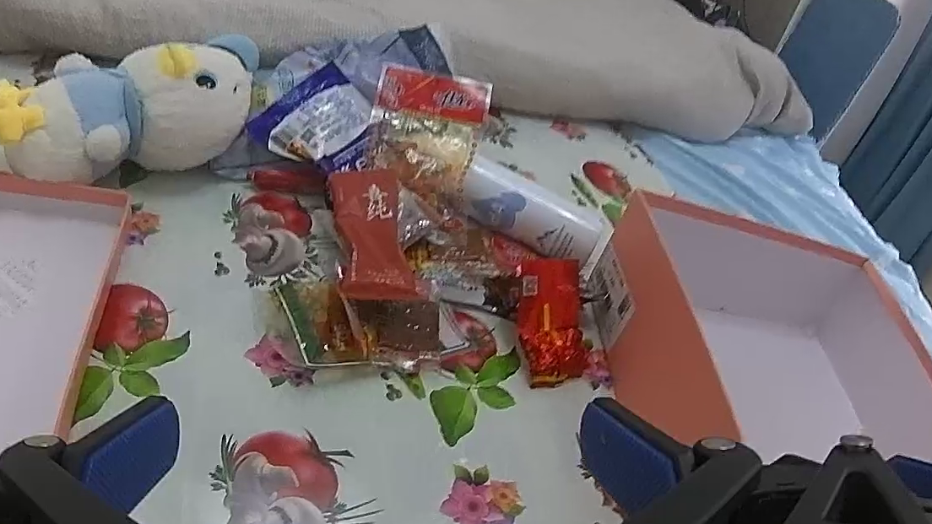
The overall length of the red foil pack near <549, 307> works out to 10.1 cm.
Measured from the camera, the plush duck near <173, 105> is 50.1 cm away.
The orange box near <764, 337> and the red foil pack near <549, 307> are 30.0 cm apart.
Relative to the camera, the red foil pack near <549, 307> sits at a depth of 49.4 cm.
